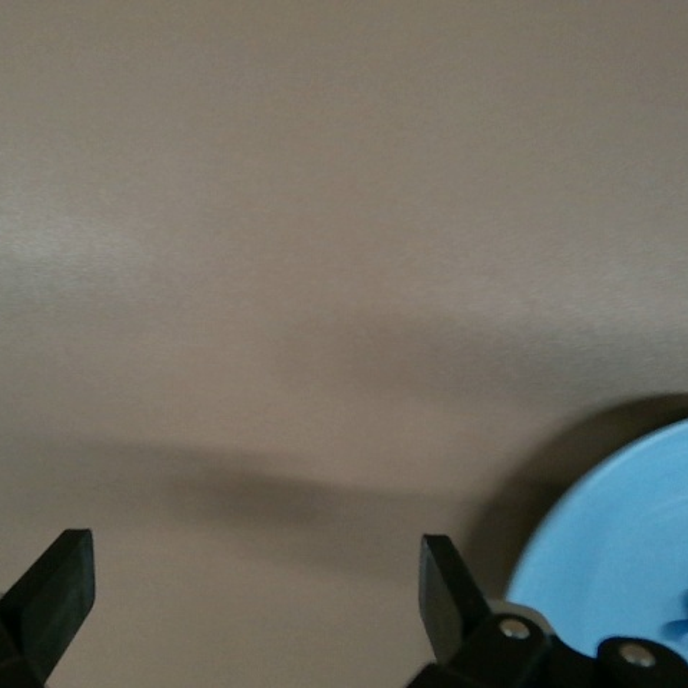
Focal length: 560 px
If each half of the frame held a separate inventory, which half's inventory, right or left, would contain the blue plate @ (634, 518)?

Right

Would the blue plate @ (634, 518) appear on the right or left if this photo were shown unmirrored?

Right

